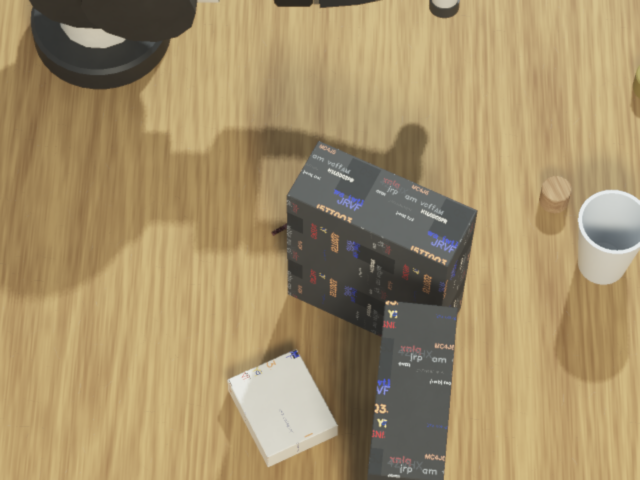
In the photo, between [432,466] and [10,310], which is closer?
[432,466]

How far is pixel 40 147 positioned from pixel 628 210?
584 mm

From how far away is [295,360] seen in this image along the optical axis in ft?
5.805

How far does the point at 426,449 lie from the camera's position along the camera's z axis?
153.6 centimetres

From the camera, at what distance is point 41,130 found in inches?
75.31

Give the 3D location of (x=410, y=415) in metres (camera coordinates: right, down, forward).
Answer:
(0.074, 0.143, 1.550)

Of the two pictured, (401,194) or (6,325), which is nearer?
(401,194)

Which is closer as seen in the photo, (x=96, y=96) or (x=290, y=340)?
(x=290, y=340)

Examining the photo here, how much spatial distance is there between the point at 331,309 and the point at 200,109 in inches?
10.42

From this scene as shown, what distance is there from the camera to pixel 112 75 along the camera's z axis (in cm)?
191.2

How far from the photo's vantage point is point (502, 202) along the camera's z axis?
6.167ft

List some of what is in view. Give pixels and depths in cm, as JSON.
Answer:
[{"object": "box", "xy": [372, 240], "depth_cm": 165.1}]

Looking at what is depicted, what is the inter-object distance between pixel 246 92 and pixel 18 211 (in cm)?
26.1

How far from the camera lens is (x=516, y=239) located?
1.860 m

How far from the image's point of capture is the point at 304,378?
1.761 metres

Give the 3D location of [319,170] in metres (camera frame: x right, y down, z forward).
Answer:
(0.000, -0.061, 1.668)

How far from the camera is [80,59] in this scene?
1.911m

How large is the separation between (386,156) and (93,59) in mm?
310
